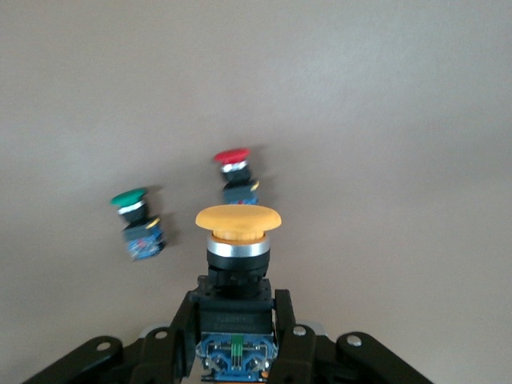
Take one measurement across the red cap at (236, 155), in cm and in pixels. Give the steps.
True span ≈ 3.6 cm
Edge pixels: (215, 159), (249, 153)
Span in pixels = √((249 - 215)² + (159 - 153)²) = 35 px
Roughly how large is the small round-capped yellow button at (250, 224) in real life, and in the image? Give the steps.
True span ≈ 3.8 cm
Edge pixels: (197, 224), (280, 224)
Span in pixels = 280 - 197 = 83 px
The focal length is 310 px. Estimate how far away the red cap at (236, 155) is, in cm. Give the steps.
Depth = focal length · true span / span in pixels = 310 · 3.6 / 35 = 31.9 cm
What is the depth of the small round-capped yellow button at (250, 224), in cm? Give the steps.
Depth = focal length · true span / span in pixels = 310 · 3.8 / 83 = 14.2 cm
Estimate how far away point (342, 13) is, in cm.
30.8
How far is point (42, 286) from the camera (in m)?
0.416
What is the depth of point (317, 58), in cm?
32.0
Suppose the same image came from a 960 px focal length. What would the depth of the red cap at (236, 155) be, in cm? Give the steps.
Depth = focal length · true span / span in pixels = 960 · 3.6 / 35 = 98.7 cm
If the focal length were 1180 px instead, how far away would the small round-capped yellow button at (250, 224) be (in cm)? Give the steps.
Depth = focal length · true span / span in pixels = 1180 · 3.8 / 83 = 54.0 cm
